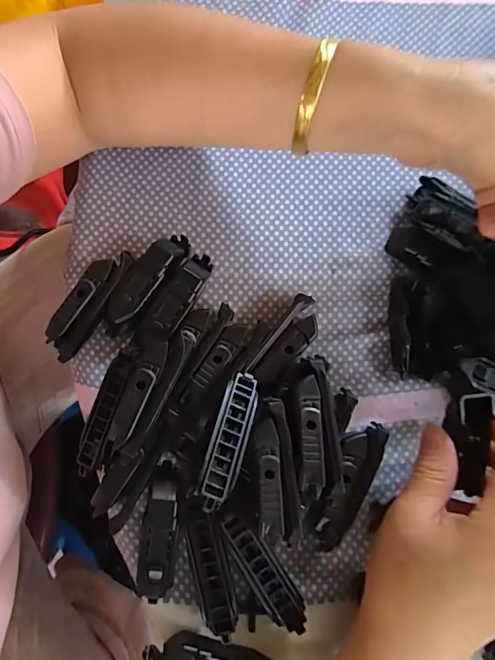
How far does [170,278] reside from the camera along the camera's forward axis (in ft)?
0.86

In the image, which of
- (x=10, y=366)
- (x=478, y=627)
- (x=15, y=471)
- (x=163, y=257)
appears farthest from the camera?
(x=10, y=366)

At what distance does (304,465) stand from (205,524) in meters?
0.07

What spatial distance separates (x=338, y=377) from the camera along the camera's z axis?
29.3 cm

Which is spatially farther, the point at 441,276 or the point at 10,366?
the point at 10,366

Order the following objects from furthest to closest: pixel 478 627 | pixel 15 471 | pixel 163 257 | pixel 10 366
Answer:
pixel 10 366, pixel 15 471, pixel 163 257, pixel 478 627

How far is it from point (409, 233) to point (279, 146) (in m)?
0.11

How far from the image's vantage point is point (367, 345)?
0.30 meters

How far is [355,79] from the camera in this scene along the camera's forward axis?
0.23 metres

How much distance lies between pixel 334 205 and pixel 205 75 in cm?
12.8

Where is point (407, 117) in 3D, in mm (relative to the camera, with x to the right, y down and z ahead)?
(70, -98, 225)

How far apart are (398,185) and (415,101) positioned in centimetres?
11.5

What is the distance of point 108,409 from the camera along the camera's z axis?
237 millimetres

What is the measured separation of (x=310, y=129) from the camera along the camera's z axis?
0.24 meters

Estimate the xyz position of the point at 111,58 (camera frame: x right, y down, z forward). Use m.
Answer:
(-0.081, -0.152, 0.238)

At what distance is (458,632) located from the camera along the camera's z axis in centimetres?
19.9

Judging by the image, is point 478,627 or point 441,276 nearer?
point 478,627

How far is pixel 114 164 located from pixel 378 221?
191mm

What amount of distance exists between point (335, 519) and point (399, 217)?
21.0 centimetres

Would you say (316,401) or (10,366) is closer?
(316,401)

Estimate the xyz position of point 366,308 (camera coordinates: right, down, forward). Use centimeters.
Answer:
(7.4, -1.2, 30.8)

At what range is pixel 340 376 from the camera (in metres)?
0.29

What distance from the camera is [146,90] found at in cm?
24.4
